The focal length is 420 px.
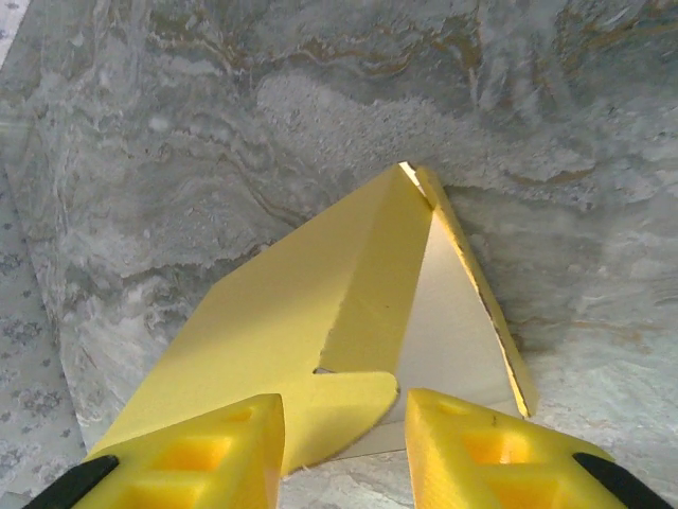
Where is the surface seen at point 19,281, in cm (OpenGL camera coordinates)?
(-51.6, -4.3, -65.8)

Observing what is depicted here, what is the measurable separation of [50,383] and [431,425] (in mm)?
768

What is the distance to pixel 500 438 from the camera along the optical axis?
0.233ft

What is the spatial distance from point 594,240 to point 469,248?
0.060 meters

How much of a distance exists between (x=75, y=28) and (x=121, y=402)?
1.483 ft

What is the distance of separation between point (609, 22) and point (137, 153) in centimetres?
40.4

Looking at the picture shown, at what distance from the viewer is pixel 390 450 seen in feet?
0.935

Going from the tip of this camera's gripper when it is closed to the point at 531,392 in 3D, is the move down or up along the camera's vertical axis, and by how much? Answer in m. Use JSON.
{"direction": "down", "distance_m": 0.038}

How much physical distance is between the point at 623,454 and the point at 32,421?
0.753m

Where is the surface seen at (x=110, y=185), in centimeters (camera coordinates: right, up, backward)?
(-25.9, 7.9, -46.3)

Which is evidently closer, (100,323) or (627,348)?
(627,348)

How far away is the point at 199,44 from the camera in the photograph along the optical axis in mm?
337

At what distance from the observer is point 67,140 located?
0.511 meters

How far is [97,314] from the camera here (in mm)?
537

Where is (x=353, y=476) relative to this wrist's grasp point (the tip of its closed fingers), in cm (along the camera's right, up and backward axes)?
(0.9, -13.1, -21.6)

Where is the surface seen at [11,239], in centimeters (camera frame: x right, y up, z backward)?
(-53.6, 2.6, -66.6)

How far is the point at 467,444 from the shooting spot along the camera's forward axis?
7.1 cm

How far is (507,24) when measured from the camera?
0.660 feet

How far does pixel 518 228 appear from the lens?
21.3 centimetres

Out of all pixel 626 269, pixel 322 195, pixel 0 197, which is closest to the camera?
pixel 626 269

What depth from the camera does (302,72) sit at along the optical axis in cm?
28.0

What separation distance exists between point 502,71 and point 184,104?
0.888 ft

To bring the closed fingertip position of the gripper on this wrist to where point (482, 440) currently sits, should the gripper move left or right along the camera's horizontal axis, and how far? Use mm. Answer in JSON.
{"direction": "right", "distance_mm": 24}

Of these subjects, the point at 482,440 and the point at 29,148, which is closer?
the point at 482,440

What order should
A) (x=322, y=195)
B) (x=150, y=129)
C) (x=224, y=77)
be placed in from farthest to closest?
(x=150, y=129), (x=224, y=77), (x=322, y=195)

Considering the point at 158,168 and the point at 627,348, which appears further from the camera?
the point at 158,168

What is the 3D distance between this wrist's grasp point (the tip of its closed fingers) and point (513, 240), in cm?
15.7
